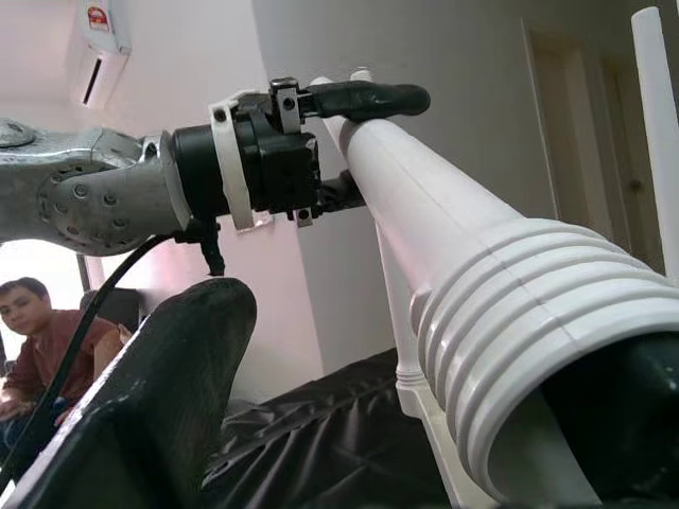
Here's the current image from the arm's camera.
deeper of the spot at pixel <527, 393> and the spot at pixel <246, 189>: The spot at pixel <246, 189>
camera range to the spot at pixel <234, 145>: 20 cm
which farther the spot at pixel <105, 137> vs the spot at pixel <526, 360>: The spot at pixel <105, 137>
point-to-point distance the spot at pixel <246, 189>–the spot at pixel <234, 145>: 2 cm
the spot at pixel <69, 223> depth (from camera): 20 cm
